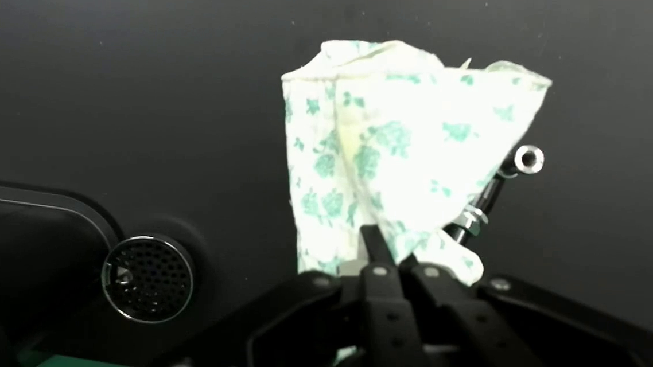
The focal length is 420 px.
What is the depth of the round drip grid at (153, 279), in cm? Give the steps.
Actual size ≈ 8.9 cm
Opposite edges: (101, 279), (193, 279)
Size in the image = 193 - 101 = 92 px
Distance = focal length * actual size / size in the image = 420 * 8.9 / 92 = 40.6 cm
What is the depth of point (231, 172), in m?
0.418
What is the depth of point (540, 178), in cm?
41.6
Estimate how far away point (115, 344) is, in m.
0.460
